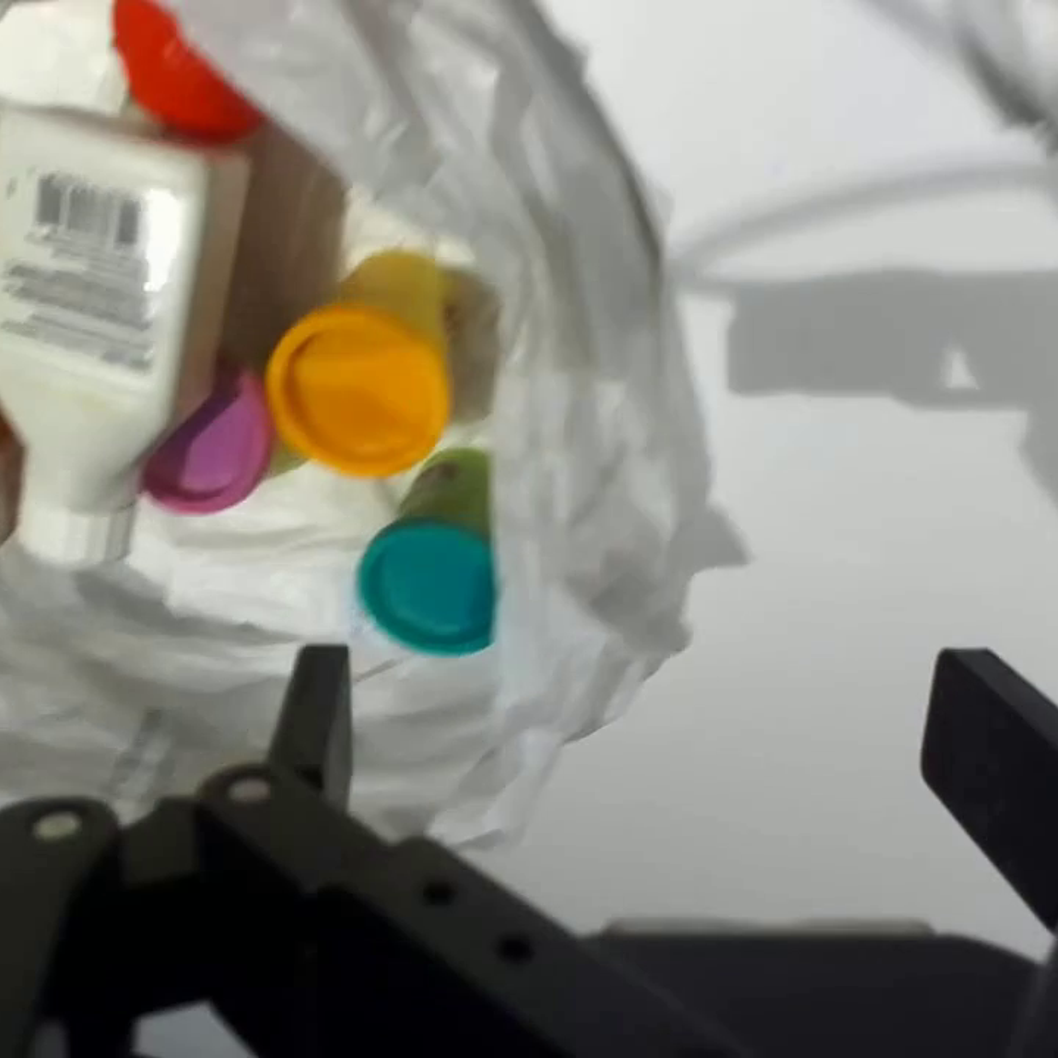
How far does the camera sit from the white bottle seen at (118, 203), in cm? Round it. Number only.
=> 27
the depth at the orange-lidded cup seen at (359, 391), in cm? Round it. Number only.
=> 30
Can you tell whether the orange-lidded cup seen at (359, 391) is broader than 3 cm? True or false?
=> true
